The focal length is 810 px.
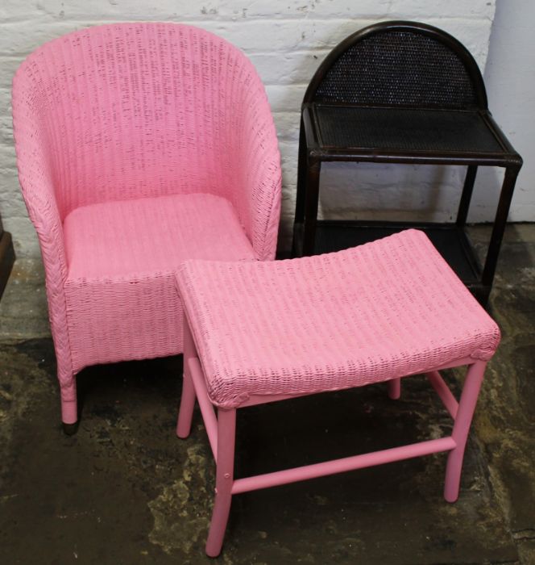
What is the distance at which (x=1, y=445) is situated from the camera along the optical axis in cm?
182

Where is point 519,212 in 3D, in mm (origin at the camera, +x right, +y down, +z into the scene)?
(819, -227, 2623)

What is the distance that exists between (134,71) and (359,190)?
81 centimetres

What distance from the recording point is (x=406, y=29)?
196 cm

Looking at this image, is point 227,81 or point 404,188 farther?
point 404,188

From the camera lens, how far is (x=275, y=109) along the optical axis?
2.18m

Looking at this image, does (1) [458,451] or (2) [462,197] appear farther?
(2) [462,197]

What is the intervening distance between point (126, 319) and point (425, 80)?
3.15 ft

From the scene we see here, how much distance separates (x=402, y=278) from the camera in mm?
1589

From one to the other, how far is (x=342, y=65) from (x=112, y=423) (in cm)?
103

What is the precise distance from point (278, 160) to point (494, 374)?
0.84m

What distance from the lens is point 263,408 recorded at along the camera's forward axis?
6.35 ft

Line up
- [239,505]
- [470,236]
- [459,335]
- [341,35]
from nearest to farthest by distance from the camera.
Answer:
1. [459,335]
2. [239,505]
3. [341,35]
4. [470,236]

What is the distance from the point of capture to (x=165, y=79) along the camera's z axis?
189 cm

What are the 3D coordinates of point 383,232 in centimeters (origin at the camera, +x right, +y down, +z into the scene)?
(32, -14, 226)

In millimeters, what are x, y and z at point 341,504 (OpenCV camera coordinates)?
(157, 471, 1715)

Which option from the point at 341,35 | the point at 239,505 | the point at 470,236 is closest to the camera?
the point at 239,505

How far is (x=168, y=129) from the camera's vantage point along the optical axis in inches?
76.7

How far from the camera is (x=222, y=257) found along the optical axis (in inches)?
69.4

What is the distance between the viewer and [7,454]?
180cm

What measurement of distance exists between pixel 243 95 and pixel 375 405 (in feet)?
2.61

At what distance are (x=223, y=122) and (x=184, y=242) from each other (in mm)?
317
